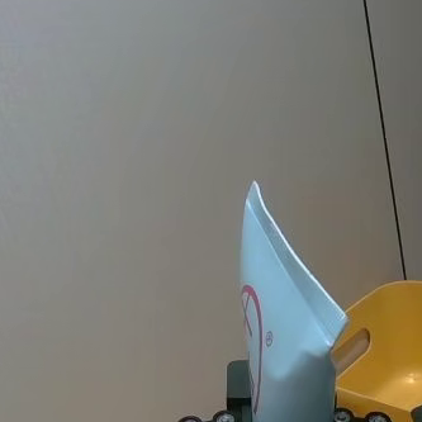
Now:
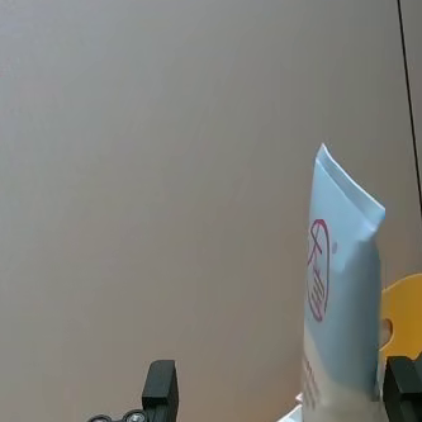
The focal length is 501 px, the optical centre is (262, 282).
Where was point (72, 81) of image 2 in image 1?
[25, 102]
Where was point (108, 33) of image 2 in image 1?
[62, 52]
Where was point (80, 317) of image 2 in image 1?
[42, 342]
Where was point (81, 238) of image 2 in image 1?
[40, 262]
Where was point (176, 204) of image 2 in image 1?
[140, 223]
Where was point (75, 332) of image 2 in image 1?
[37, 358]
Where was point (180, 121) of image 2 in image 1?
[141, 138]
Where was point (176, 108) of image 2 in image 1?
[137, 125]
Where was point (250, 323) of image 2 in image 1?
[221, 339]
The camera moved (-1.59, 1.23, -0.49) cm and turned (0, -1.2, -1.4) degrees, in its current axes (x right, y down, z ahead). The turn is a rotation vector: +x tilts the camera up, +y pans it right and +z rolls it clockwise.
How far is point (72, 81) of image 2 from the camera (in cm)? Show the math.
Match in image 1: (25, 102)
Lens distortion: small
With the camera's turn undone = (25, 102) rotated by (0, 1.2, 1.4) degrees = (42, 98)
Parallax in x = 42 − 72 = -30 px
Pixels from centre = 42 − 262 = -220 px
Depth = (focal length × move right − pixels from centre × move ahead) / parallax = (501 × (-1.59) − (-220) × (-0.49)) / (-30) = (-796.59 − 107.8) / (-30) = -904.39 / (-30) = 30.1 cm
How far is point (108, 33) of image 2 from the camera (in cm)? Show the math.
Match in image 1: (62, 52)
Lens distortion: small
With the camera's turn undone = (62, 52) rotated by (0, 1.2, 1.4) degrees = (80, 49)
Parallax in x = 80 − 108 = -28 px
Pixels from centre = 80 − 262 = -182 px
Depth = (focal length × move right − pixels from centre × move ahead) / parallax = (501 × (-1.59) − (-182) × (-0.49)) / (-28) = (-796.59 − 89.18) / (-28) = -885.77 / (-28) = 31.6 cm
